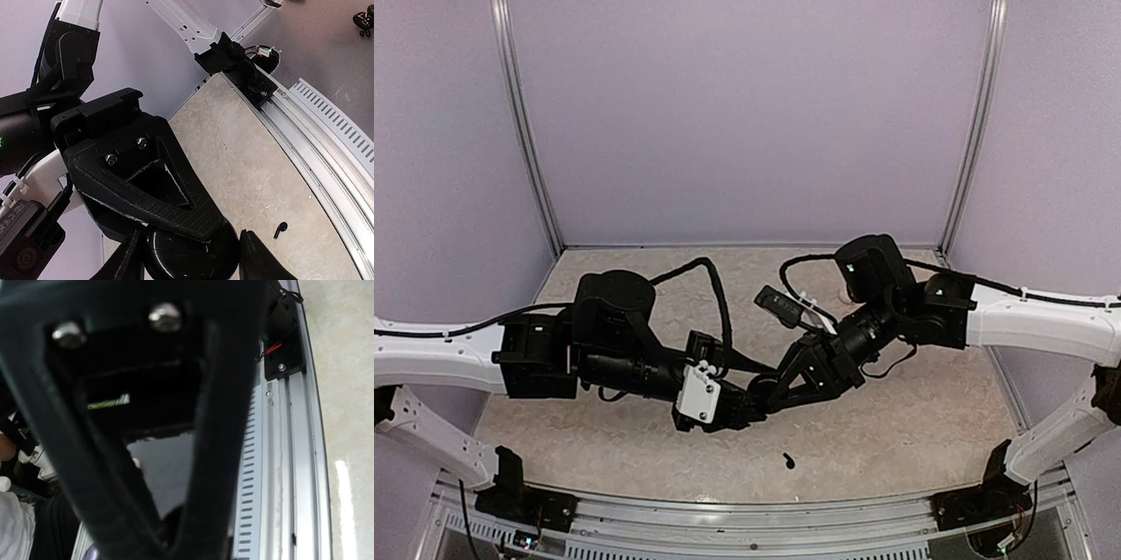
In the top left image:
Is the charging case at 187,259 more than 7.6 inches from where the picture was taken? No
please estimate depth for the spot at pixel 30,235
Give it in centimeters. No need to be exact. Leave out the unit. 8
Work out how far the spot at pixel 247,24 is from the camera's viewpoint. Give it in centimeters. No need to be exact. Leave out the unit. 58
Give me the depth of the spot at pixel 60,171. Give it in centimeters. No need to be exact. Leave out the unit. 12
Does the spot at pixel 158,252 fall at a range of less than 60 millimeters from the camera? No
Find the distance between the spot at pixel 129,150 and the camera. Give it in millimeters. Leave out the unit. 109
